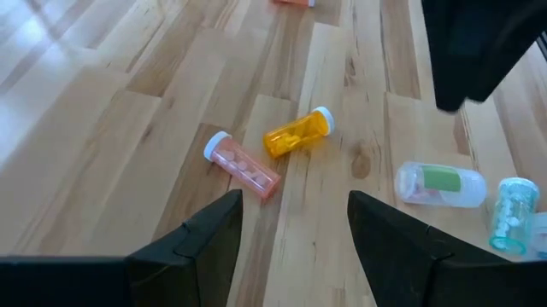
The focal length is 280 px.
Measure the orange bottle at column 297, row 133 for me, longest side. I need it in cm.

6.6 centimetres.

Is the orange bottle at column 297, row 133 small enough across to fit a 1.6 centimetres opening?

Nope.

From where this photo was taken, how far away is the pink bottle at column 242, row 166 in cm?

22.8 centimetres.

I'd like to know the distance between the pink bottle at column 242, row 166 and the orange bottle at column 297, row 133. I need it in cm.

6.1 centimetres.

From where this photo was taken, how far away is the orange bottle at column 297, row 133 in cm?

25.1 centimetres.

